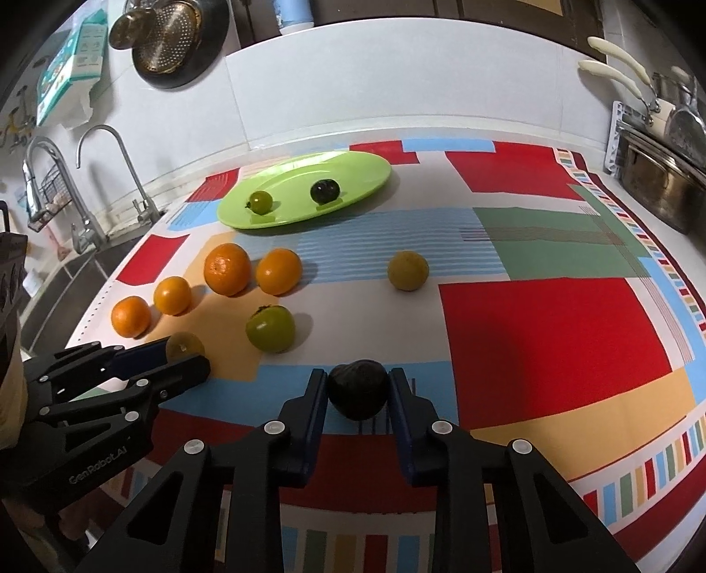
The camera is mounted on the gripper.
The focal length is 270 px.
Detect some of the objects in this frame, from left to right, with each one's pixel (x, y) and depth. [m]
- orange fruit: [131, 317]; 0.169 m
- metal faucet: [149, 212]; 0.400 m
- orange fruit: [172, 295]; 0.181 m
- orange fruit: [227, 269]; 0.180 m
- green tomato: [260, 202]; 0.270 m
- green tomato: [271, 329]; 0.144 m
- orange fruit: [279, 271]; 0.177 m
- green oval plate: [358, 175]; 0.309 m
- yellow-brown round fruit: [407, 270]; 0.165 m

